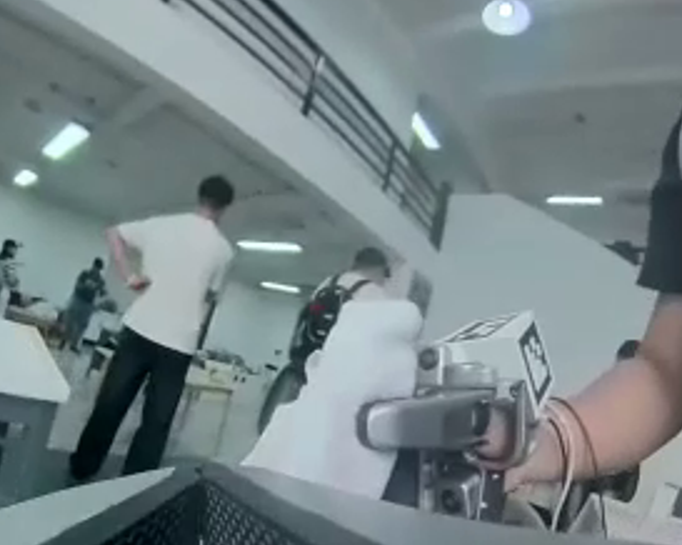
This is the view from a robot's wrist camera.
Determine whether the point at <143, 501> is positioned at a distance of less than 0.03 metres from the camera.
No.
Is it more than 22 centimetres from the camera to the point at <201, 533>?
No.
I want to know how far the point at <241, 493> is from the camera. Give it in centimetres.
9.0 centimetres.
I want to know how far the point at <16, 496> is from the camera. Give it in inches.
22.2 inches.
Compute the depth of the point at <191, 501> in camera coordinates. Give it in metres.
0.092 metres.
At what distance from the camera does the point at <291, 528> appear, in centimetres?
7.5 centimetres.
